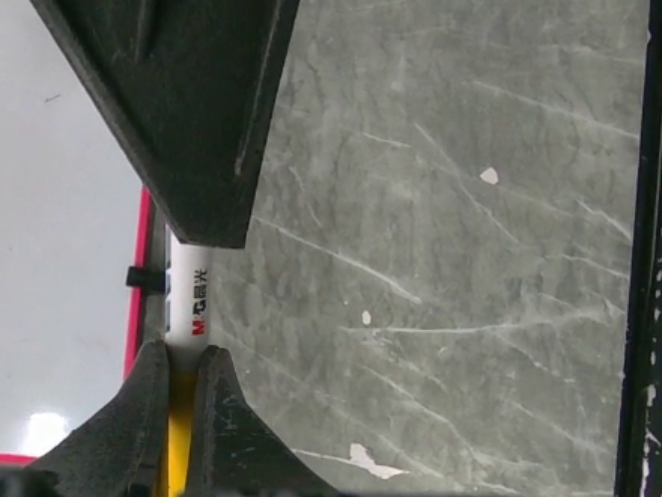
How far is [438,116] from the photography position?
1.334 ft

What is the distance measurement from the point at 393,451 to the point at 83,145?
0.892 ft

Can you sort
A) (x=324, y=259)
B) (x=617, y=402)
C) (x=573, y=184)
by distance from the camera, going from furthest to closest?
(x=324, y=259)
(x=573, y=184)
(x=617, y=402)

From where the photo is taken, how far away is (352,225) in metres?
0.41

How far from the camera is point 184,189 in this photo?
0.12 m

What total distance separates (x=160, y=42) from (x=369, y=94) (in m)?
0.32

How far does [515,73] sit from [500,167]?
5.6cm

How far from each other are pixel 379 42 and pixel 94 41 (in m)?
0.34

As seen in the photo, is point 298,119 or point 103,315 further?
point 298,119

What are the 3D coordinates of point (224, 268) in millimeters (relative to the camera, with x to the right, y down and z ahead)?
(-71, 14, 425)

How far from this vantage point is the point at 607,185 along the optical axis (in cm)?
37.4

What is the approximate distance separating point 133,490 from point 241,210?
0.206 feet

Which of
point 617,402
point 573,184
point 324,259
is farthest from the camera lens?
point 324,259

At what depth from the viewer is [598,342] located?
0.36m

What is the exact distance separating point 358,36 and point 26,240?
0.25 metres

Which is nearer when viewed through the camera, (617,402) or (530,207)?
(617,402)

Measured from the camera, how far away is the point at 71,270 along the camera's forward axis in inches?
15.57

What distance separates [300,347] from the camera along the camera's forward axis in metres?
0.40

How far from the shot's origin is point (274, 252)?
0.42 meters

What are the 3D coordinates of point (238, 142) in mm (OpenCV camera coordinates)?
(-17, -19, 116)

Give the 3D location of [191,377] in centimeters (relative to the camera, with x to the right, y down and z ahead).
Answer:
(-2.5, 2.3, 11.5)

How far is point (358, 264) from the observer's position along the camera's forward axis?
15.80 inches

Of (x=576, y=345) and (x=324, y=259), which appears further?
(x=324, y=259)
